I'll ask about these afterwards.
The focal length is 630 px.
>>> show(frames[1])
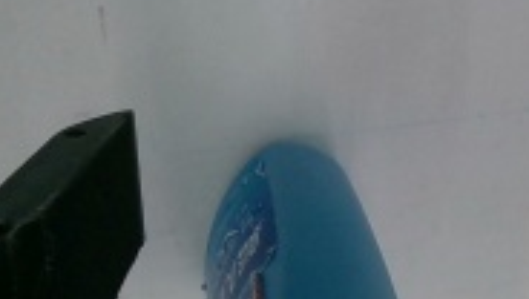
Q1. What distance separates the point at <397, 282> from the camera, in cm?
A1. 30.3 centimeters

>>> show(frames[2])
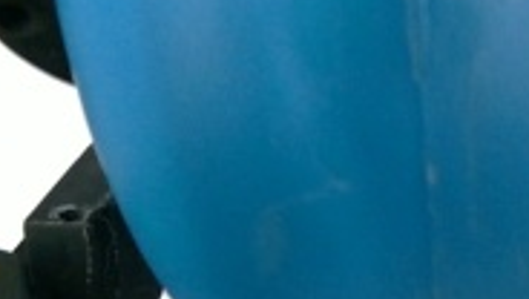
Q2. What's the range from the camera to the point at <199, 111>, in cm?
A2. 5.7 centimeters

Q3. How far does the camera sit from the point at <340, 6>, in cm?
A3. 5.1 centimeters

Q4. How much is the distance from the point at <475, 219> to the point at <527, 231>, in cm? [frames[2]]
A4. 0.4 centimeters

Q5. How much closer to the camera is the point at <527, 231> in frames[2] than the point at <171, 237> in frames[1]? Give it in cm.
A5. 24.0 centimeters

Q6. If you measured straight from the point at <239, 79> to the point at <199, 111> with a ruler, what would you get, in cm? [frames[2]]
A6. 0.5 centimeters

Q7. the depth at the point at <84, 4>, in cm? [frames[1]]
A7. 25.4 centimeters

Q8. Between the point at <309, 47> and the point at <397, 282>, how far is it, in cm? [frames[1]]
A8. 12.4 centimeters

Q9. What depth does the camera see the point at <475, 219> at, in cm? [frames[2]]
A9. 4.9 centimeters

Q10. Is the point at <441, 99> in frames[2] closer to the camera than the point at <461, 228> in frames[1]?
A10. yes

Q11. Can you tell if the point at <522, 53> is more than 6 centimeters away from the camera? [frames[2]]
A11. no

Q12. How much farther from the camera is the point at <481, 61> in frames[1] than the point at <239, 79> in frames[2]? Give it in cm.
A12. 21.4 centimeters

